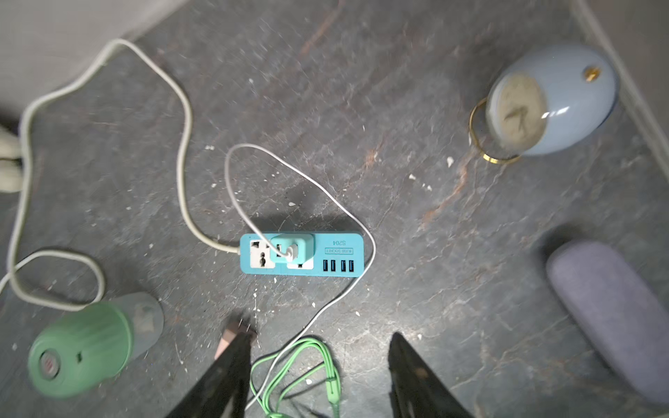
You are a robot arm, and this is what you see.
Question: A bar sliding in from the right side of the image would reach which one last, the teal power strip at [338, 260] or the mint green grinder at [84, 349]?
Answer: The mint green grinder

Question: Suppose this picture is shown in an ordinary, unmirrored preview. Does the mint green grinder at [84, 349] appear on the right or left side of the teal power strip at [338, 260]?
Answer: Left

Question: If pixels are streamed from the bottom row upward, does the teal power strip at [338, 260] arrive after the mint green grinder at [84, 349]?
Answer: Yes

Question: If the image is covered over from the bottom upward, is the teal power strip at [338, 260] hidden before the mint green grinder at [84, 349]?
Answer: No

